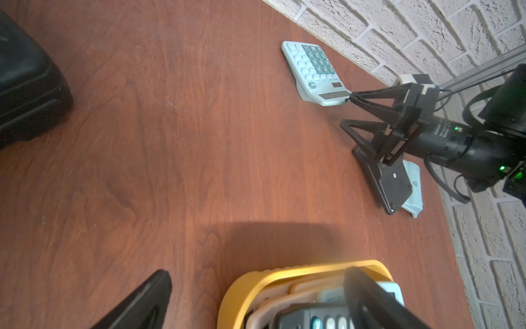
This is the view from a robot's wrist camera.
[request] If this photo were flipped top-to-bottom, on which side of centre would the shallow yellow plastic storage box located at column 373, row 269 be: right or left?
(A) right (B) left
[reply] A
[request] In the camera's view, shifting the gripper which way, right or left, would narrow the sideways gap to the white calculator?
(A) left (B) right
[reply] B
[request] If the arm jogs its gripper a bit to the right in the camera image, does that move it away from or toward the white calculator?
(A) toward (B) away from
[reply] A
